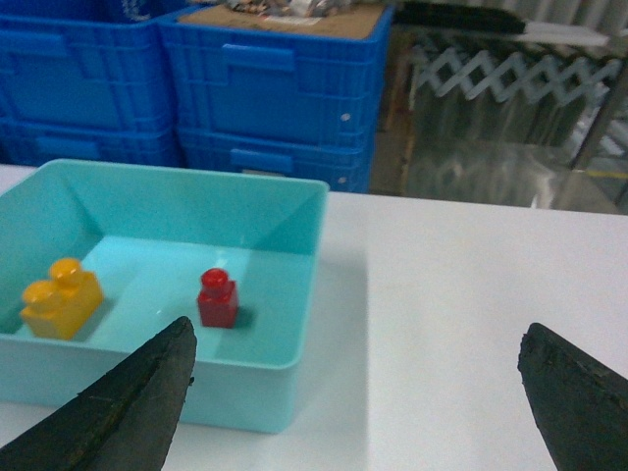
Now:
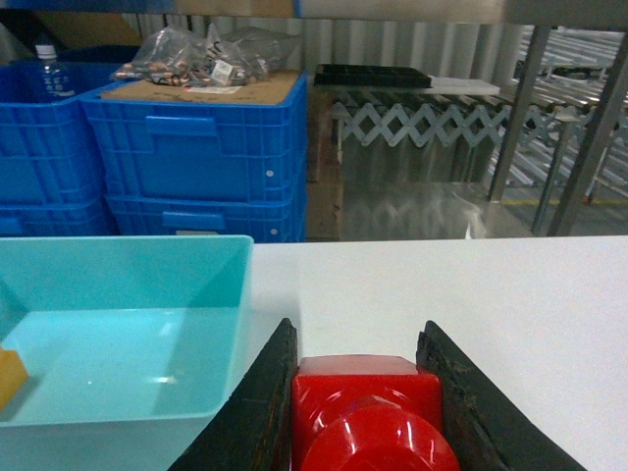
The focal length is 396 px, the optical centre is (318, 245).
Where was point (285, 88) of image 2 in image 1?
[369, 22]
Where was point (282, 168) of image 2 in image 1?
[359, 112]
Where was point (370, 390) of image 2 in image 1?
moved
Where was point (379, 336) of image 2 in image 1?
[450, 303]
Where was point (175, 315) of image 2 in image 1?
[240, 256]
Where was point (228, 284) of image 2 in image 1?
[296, 230]
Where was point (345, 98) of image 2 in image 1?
[424, 41]
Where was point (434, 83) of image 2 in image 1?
[529, 29]
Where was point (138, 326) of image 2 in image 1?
[205, 262]
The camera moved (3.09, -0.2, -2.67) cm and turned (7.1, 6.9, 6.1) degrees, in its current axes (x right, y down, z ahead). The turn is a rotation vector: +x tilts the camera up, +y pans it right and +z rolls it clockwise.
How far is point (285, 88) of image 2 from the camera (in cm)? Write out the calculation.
In image 1: (369, 22)
Lens distortion: small
Corrected for the turn = (369, 22) rotated by (-7.1, -6.9, -6.1) degrees = (300, 82)
Disparity in x = 300 - 285 = 15 px
Pixels from centre = 300 - 318 = -18 px
Depth = (focal length * move right - pixels from centre * move ahead) / disparity = (396 * 3.09 - (-18) * (-2.67)) / 15 = (1223.64 - 48.06) / 15 = 1175.58 / 15 = 78.4 cm
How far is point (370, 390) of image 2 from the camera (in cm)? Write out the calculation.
In image 1: it moved, so can't triangulate
Estimated depth: about 7.9 cm
